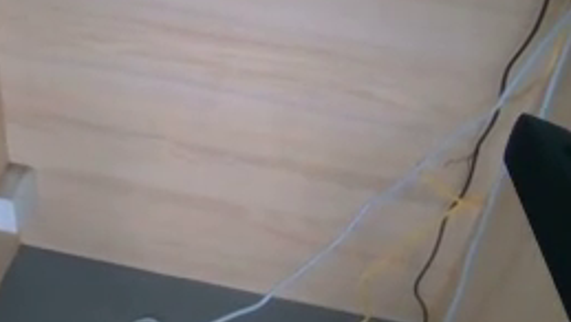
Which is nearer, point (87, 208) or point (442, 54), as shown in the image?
point (442, 54)

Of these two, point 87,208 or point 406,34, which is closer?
point 406,34

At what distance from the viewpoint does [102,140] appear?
1.13 meters

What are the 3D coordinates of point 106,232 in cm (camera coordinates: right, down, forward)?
(-31.1, 12.7, 128.7)

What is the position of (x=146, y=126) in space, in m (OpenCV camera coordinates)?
(-0.205, -0.052, 1.101)

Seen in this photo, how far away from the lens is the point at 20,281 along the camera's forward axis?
1.29 meters

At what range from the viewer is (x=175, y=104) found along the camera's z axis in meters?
1.06

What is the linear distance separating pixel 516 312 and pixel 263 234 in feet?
1.43

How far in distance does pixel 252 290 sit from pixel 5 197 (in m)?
0.47

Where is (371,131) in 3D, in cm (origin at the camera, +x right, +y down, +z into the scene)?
(12.2, -4.2, 106.5)

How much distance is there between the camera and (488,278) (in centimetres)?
105.9

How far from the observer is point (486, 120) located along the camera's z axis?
1.03 meters

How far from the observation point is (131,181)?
46.77 inches

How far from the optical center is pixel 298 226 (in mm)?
1218

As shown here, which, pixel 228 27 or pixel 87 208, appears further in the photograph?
pixel 87 208

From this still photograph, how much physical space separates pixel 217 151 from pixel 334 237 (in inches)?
9.88

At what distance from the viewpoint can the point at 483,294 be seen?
41.69 inches

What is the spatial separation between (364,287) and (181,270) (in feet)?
1.08

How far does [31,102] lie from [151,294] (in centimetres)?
42.1

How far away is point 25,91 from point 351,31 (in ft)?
1.60

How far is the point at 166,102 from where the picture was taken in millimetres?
1063
